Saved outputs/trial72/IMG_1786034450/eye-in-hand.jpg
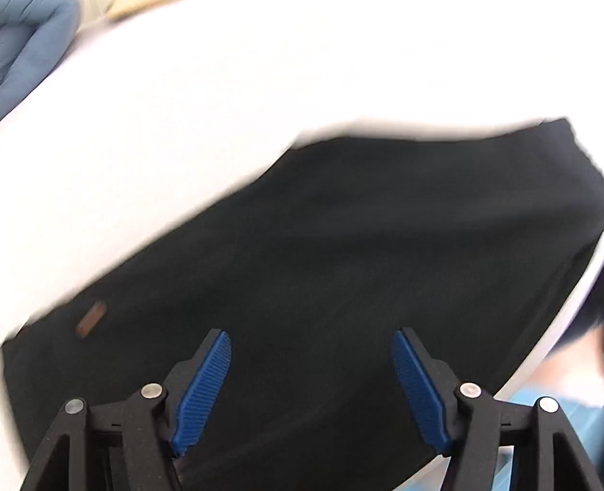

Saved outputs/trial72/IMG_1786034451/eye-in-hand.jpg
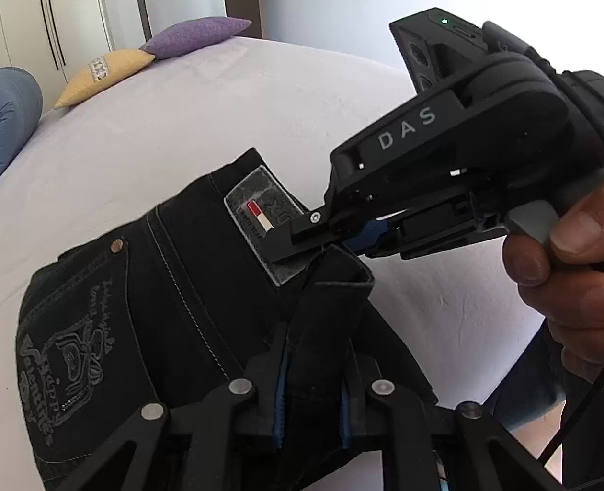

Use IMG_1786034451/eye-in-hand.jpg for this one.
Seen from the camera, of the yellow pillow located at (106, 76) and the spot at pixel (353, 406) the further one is the yellow pillow located at (106, 76).
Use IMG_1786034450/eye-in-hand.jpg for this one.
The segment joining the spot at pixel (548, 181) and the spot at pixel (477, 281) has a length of 6.1in.
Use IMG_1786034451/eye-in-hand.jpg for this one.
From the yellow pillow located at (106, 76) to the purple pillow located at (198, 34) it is 16.5in.
